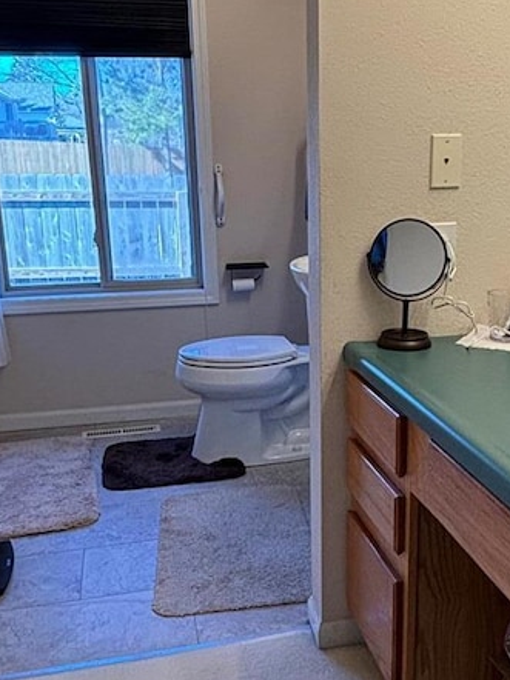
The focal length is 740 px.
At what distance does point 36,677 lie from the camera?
1.88 m

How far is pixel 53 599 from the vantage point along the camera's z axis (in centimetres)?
223

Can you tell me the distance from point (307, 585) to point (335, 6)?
1.58 m

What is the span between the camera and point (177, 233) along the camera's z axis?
144 inches

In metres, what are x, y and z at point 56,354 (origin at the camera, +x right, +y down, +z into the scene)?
(-0.93, 0.08, 3.59)

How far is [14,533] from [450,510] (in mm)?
1855

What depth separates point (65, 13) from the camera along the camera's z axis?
3292mm

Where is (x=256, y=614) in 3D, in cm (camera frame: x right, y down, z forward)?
(1, 79, 208)

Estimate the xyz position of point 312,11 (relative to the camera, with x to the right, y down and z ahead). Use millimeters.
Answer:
(126, -695, 1598)

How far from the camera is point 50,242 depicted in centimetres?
361

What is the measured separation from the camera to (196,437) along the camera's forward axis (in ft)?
10.5

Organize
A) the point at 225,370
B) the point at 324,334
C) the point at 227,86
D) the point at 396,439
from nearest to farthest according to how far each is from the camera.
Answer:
1. the point at 396,439
2. the point at 324,334
3. the point at 225,370
4. the point at 227,86

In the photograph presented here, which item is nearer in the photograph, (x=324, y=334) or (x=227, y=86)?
(x=324, y=334)

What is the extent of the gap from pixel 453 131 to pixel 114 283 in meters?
2.31

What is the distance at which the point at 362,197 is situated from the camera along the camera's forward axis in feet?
5.42

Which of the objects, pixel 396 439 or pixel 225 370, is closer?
pixel 396 439

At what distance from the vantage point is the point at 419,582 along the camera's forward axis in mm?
1471

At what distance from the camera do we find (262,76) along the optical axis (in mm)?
3445

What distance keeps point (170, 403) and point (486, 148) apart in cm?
239

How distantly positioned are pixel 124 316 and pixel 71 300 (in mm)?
247

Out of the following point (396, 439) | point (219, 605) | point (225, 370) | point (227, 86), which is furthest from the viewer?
point (227, 86)

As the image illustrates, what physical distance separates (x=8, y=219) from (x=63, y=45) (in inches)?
32.0

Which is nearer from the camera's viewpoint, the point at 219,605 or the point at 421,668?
the point at 421,668
